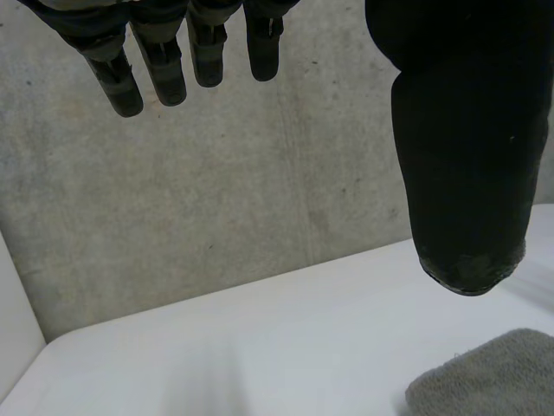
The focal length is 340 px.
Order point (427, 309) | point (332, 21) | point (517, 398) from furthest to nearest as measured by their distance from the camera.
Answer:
point (332, 21), point (427, 309), point (517, 398)

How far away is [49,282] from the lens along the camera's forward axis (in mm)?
657

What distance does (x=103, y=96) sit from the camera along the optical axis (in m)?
0.61

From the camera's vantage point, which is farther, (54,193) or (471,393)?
(54,193)

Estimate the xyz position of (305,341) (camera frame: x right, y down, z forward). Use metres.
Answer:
(0.041, 0.196, 0.510)

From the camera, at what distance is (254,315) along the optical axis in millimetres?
606

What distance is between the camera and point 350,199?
76.2 centimetres

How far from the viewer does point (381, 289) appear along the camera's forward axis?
2.012 ft

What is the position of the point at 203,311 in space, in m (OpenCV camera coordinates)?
(-0.144, 0.196, 0.660)

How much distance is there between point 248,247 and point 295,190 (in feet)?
0.52

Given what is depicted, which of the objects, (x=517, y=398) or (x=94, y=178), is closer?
(x=517, y=398)

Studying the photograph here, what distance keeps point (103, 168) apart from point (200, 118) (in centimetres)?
20.6

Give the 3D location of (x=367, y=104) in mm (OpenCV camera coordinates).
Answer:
(192, -228, 726)

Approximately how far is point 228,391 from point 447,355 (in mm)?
283

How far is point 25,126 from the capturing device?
59.8 cm

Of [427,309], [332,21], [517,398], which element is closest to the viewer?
[517,398]

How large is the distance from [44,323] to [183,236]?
1.046 feet

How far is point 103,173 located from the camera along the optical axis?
64.1cm

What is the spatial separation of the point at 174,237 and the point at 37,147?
0.29m

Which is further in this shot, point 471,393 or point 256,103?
point 256,103

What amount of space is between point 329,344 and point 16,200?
1.989 ft

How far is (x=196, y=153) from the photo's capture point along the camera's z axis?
26.39 inches

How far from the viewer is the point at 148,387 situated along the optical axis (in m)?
0.47
